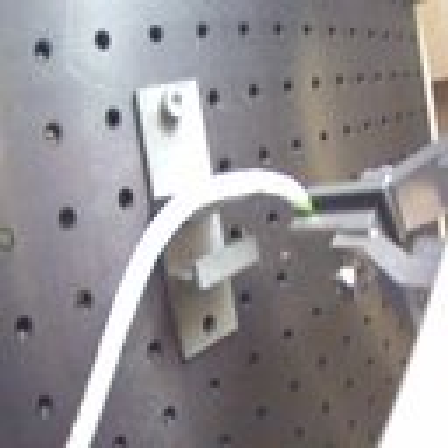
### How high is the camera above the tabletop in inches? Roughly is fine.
The camera is at 5 inches.

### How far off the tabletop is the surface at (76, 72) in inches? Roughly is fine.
It's 0 inches up.

